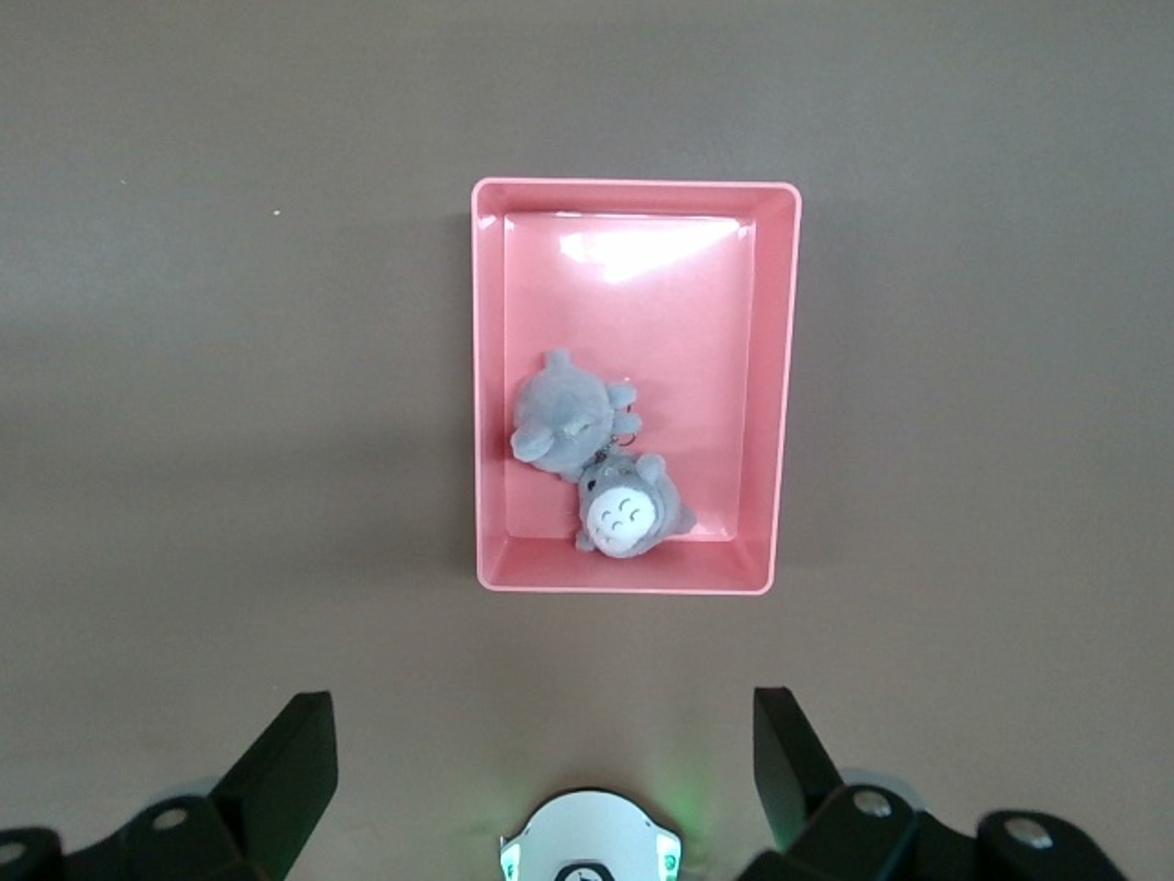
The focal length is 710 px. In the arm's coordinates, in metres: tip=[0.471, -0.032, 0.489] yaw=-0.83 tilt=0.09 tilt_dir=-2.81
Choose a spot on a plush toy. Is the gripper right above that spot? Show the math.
Plush toy: at (569, 413)
Spot straight below the gripper: (590, 413)
Error right in the picture ≈ -0.017 m
Error up in the picture ≈ 0.001 m
Picture right, in the arm's axes = (cos(yaw), sin(yaw)) = (cos(-0.83), sin(-0.83)) = (0.675, -0.738)
Picture up, in the arm's axes = (-sin(yaw), cos(yaw)) = (0.738, 0.675)
Move = error right * picture right + error up * picture up = -0.017 * (0.675, -0.738) + 0.001 * (0.738, 0.675) = (-0.011, 0.013) m
New position = tip + move = (0.471, -0.032) + (-0.011, 0.013) = (0.460, -0.019) m
Distance to move = sqrt((-0.011)^2 + 0.013^2) = 0.017 m
Lined up (within 0.02 m)? 0.017 < 0.02, so yes
